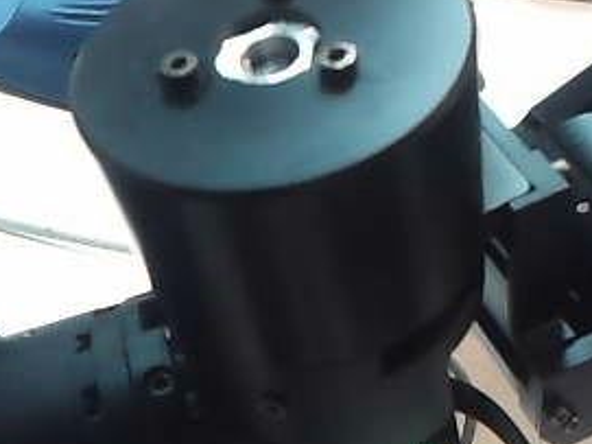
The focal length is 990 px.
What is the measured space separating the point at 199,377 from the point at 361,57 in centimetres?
6.6

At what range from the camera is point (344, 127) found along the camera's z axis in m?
0.14

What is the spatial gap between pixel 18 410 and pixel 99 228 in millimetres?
319

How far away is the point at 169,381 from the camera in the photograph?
189 mm

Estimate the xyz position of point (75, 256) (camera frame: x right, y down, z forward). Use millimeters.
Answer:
(-107, 17, 479)

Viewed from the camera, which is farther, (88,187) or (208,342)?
(88,187)

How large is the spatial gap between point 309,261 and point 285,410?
3.7 centimetres

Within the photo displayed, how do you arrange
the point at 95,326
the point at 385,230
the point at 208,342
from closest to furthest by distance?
the point at 385,230 < the point at 208,342 < the point at 95,326

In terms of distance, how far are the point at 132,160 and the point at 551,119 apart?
0.11 meters

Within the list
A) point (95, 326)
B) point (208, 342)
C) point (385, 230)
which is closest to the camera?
point (385, 230)

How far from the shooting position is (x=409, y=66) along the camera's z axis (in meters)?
0.14

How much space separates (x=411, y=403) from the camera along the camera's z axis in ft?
0.54

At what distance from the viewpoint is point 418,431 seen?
173 mm

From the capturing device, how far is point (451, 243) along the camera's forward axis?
150 millimetres

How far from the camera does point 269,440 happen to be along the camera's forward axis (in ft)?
0.58

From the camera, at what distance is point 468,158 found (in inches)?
5.90

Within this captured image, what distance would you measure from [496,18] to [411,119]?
0.80 meters

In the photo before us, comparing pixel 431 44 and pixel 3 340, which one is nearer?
pixel 431 44

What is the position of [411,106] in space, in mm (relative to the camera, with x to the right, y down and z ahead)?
(16, -16, 139)

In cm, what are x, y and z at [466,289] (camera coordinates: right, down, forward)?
(2.7, 1.1, 16.0)

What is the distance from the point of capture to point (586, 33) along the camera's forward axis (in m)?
0.95

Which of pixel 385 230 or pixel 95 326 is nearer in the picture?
pixel 385 230

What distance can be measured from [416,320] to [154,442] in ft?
0.21
